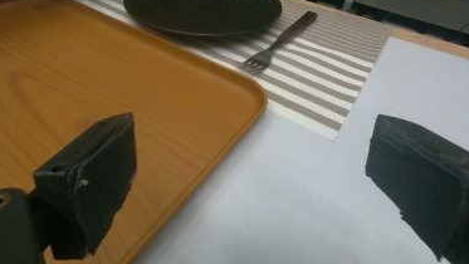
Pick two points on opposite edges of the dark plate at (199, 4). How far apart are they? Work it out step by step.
True span: about 20.5 cm
Edges: (125, 5), (281, 5)
Span in the image = 281 - 125 = 156 px
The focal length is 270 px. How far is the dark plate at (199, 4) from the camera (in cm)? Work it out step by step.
Distance from the camera = focal length * true span / span in the image = 270 * 20.5 / 156 = 35.5 cm
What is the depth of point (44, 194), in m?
0.061
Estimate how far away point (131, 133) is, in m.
0.085
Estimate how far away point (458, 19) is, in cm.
139.9
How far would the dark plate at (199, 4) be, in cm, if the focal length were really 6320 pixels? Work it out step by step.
Distance from the camera = focal length * true span / span in the image = 6320 * 20.5 / 156 = 830.5 cm
